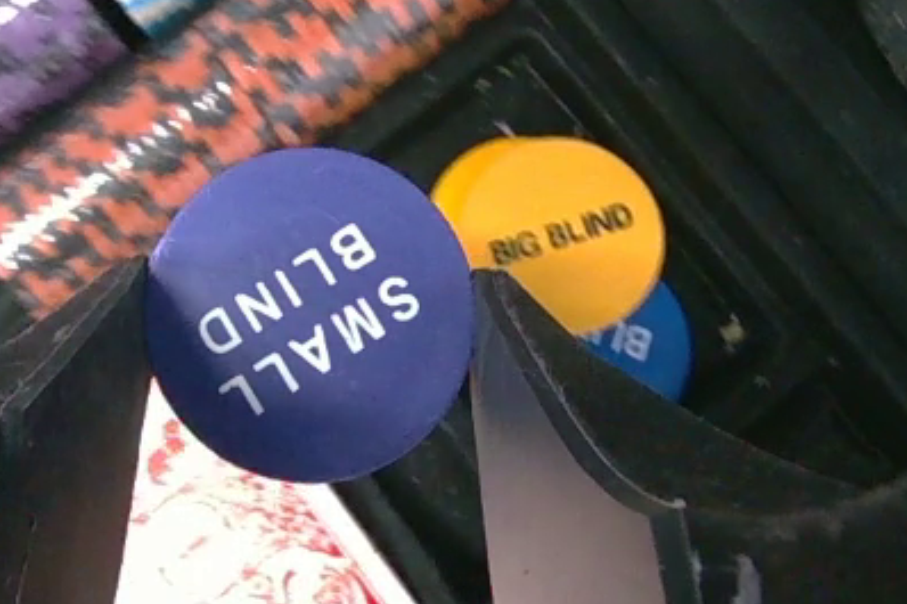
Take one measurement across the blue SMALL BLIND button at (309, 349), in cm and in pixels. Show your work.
Real size ≈ 4.7 cm
Edges: (309, 149), (309, 482)
Apparent size = 482 - 149 = 333 px
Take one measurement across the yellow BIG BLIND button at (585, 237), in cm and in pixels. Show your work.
Real size ≈ 5.5 cm
Edges: (461, 155), (654, 284)
Apparent size = sqrt((654 - 461)^2 + (284 - 155)^2) = 232 px
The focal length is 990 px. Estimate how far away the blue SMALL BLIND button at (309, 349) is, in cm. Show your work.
Distance from the camera = focal length * real size / apparent size = 990 * 4.7 / 333 = 14.0 cm
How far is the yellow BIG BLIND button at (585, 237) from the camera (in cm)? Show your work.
Distance from the camera = focal length * real size / apparent size = 990 * 5.5 / 232 = 23.5 cm
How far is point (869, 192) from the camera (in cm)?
19.4
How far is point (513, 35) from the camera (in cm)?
23.7
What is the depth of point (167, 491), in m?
0.223
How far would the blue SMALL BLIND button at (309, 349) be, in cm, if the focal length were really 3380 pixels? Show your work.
Distance from the camera = focal length * real size / apparent size = 3380 * 4.7 / 333 = 47.7 cm
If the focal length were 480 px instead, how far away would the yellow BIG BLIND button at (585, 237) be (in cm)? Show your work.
Distance from the camera = focal length * real size / apparent size = 480 * 5.5 / 232 = 11.4 cm
